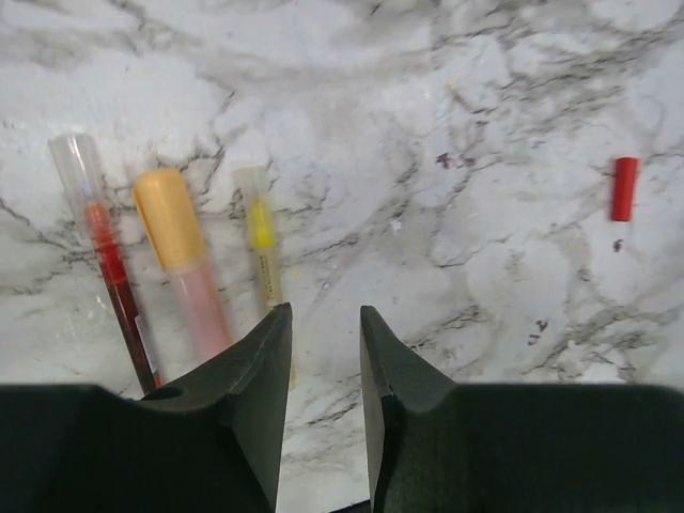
Query: On which side of the red pen @ (75,152), left or right as the camera sees it, should a brace go so it doesn't tip when the gripper pulls it sideways?
(a) left
(b) right
Result: (b)
Query: Suppose a leash fixed at the camera lets a toy go as far as the red cap @ (627,165) at most. Could the toy get to the yellowish cap @ (160,191)?
(a) no
(b) yes
Result: (b)
Query: If this photo were mirrored left-to-right, would the red cap @ (627,165) then appear to the left of the red pen @ (75,152)?
(a) yes
(b) no
Result: (a)
Query: If this camera image were flipped horizontally once, which side of the yellowish cap @ (160,191) would the red cap @ (627,165) be on: right or left?
(a) right
(b) left
Result: (b)
